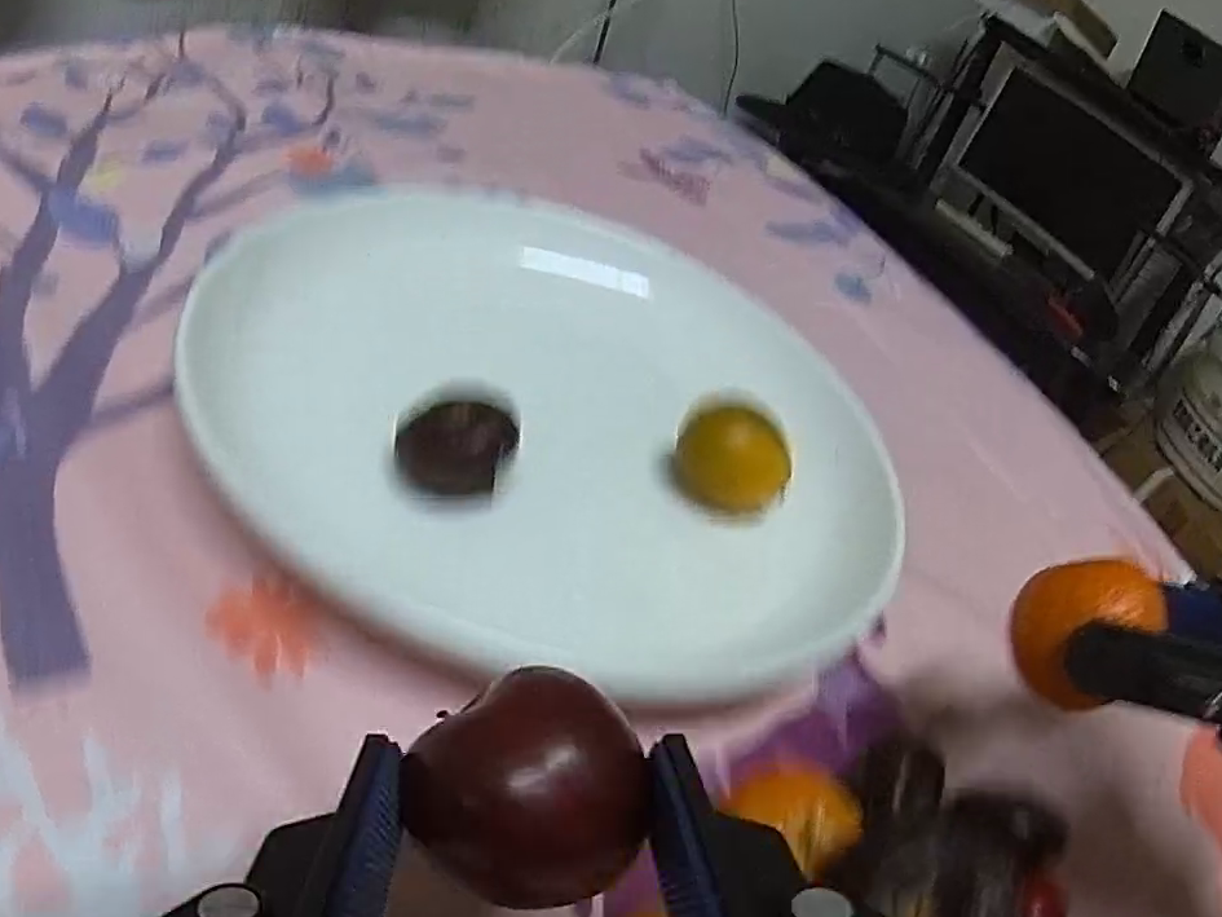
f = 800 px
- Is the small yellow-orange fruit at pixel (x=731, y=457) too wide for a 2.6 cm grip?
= Yes
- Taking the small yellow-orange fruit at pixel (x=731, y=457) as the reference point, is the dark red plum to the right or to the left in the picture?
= left
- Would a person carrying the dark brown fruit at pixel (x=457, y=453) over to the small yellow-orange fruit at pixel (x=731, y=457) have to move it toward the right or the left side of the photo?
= right
